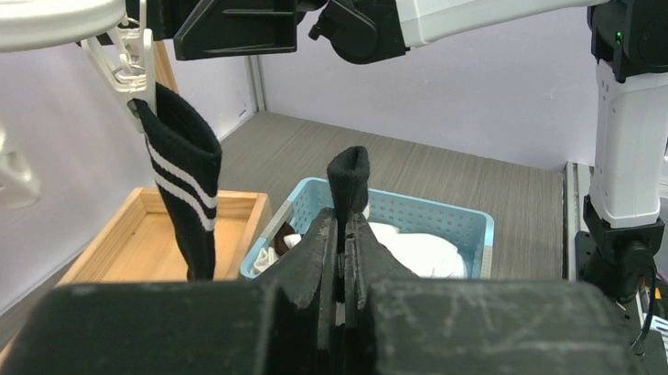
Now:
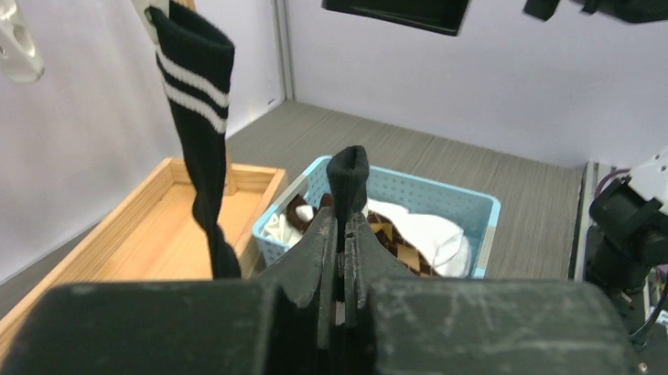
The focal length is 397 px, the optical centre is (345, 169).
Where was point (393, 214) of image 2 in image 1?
[384, 234]
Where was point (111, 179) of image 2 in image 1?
[76, 216]
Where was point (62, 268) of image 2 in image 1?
hidden
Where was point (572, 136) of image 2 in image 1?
[551, 138]
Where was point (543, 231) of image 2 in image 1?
[532, 240]
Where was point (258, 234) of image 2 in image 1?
[248, 274]
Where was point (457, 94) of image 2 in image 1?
[435, 100]
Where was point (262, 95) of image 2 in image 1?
[232, 108]
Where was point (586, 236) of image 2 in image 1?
[574, 243]
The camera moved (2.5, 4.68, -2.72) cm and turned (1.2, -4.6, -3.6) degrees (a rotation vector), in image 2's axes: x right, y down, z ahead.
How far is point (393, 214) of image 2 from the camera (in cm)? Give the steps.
Match in image 1: (384, 234)
Lens distortion: small
With the camera's turn undone = (384, 234) rotated by (-1.2, 4.6, 3.6) degrees = (412, 247)
Shift in y = 247 - 214 = 33 px
Pixels from centre = 247 - 169 = 78 px
Depth = (focal length * move down - pixels from centre * move ahead) / shift = (397 * 4.68 - 78 * (-2.72)) / 33 = (1857.96 - (-212.16)) / 33 = 2070.12 / 33 = 62.7 cm
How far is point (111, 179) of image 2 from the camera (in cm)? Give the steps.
Match in image 1: (76, 216)
Lens distortion: small
With the camera's turn undone = (76, 216) rotated by (-1.2, 4.6, 3.6) degrees = (117, 207)
Shift in y = 207 - 179 = 28 px
Pixels from centre = 207 - 169 = 38 px
Depth = (focal length * move down - pixels from centre * move ahead) / shift = (397 * 4.68 - 38 * (-2.72)) / 28 = (1857.96 - (-103.36)) / 28 = 1961.32 / 28 = 70.0 cm
